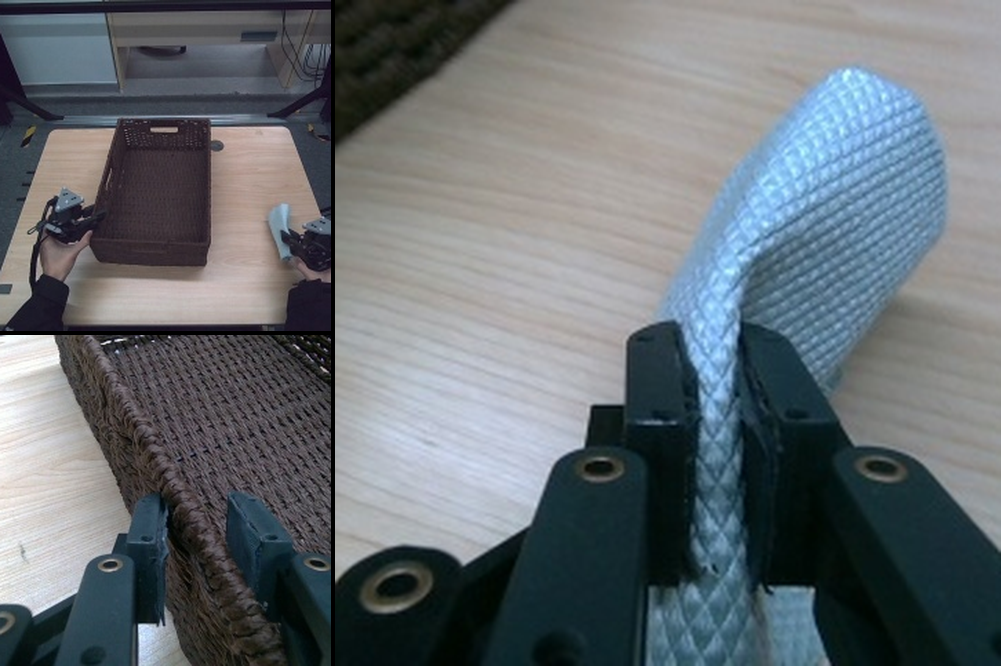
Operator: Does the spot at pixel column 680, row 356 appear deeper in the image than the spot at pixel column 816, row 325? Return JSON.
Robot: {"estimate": false}
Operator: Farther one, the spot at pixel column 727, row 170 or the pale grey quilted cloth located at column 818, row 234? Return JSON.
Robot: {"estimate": "spot at pixel column 727, row 170"}
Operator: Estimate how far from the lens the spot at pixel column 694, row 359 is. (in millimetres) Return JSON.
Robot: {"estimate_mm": 93}
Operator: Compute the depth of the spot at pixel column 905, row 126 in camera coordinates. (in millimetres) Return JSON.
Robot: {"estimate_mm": 113}
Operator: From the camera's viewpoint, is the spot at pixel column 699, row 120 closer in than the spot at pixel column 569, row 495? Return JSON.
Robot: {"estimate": false}
